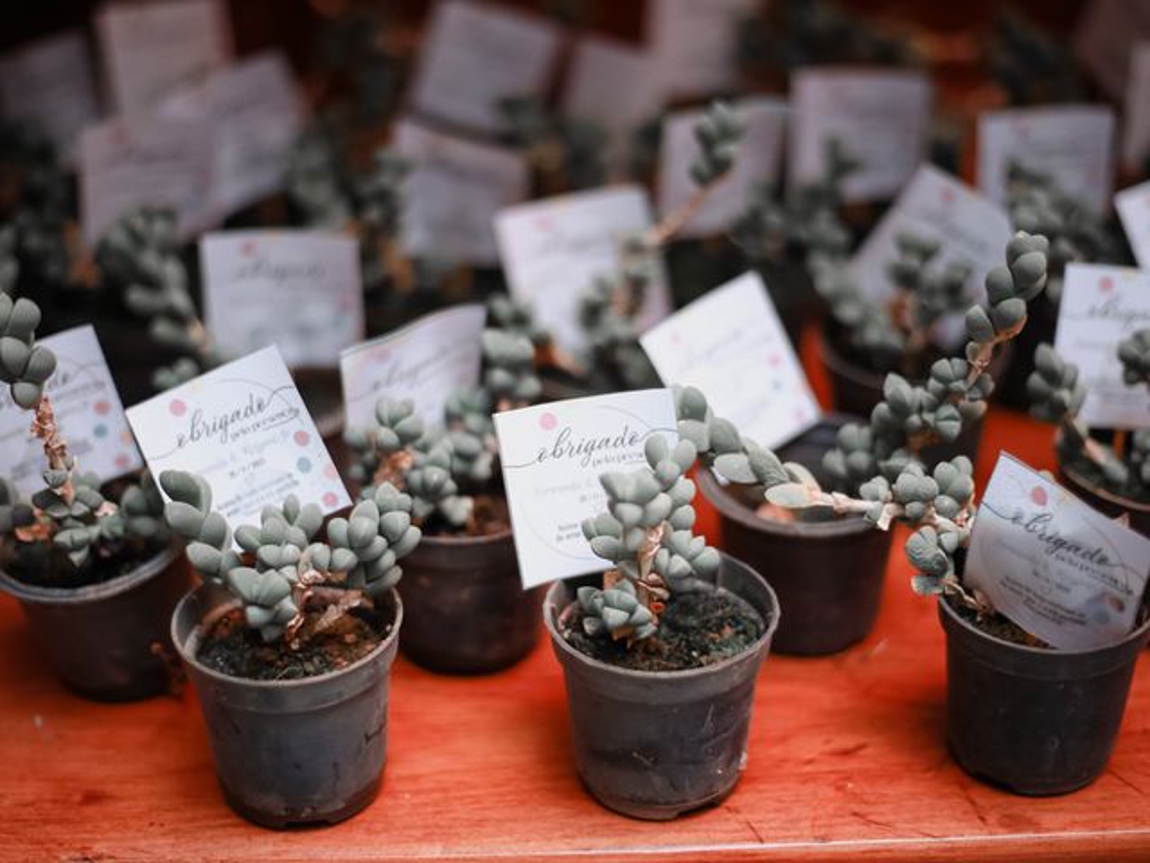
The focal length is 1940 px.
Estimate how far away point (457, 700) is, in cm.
56.0
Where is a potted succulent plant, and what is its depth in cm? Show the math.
Position in the image: (985, 648)
Edges: (937, 367), (1044, 793)
Span in the image = √((1044 - 937)² + (793 - 367)²) = 439 px
Real span ≈ 11.5 cm
Distance from the camera = focal length × real span / span in the image = 1940 × 11.5 / 439 = 50.8 cm
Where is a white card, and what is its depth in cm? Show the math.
Position in the image: (241, 439)
Edges: (144, 401), (345, 489)
Span in the image = √((345 - 144)² + (489 - 401)²) = 219 px
Real span ≈ 6.0 cm
Distance from the camera = focal length × real span / span in the image = 1940 × 6.0 / 219 = 53.2 cm
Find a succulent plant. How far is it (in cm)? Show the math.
Position in the image: (895, 441)
Edges: (787, 509), (1043, 286)
Span in the image = √((1043 - 787)² + (509 - 286)²) = 340 px
Real span ≈ 9.1 cm
Distance from the camera = focal length × real span / span in the image = 1940 × 9.1 / 340 = 51.9 cm
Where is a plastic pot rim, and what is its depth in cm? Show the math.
Position in the image: (663, 675)
Edges: (552, 640), (777, 628)
Span in the image = √((777 - 552)² + (640 - 628)²) = 225 px
Real span ≈ 6.0 cm
Distance from the camera = focal length × real span / span in the image = 1940 × 6.0 / 225 = 51.7 cm
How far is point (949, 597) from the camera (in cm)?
52.1
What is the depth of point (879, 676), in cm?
56.8
